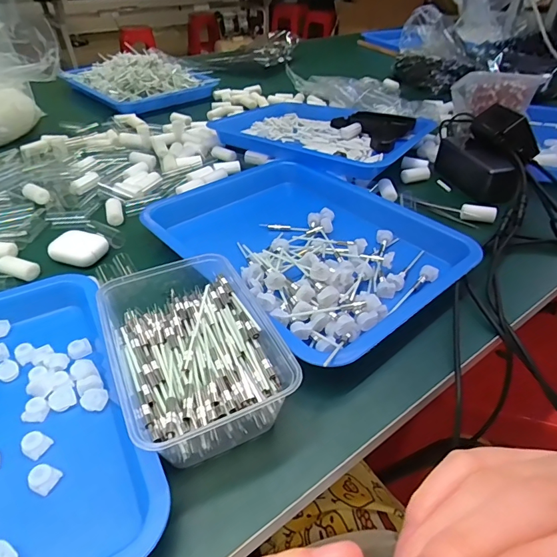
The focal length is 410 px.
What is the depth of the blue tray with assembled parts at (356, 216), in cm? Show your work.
Endpoints: (141, 214), (481, 259)
Real size ≈ 41.3 cm
Size in pixels = sqrt((481 - 141)^2 + (259 - 214)^2) = 343 px
Distance from the camera = focal length * real size / size in pixels = 410 * 41.3 / 343 = 49.4 cm
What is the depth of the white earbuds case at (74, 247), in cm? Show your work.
Endpoints: (50, 243), (106, 254)
Real size ≈ 6.5 cm
Size in pixels = sqrt((106 - 50)^2 + (254 - 243)^2) = 57 px
Distance from the camera = focal length * real size / size in pixels = 410 * 6.5 / 57 = 46.8 cm
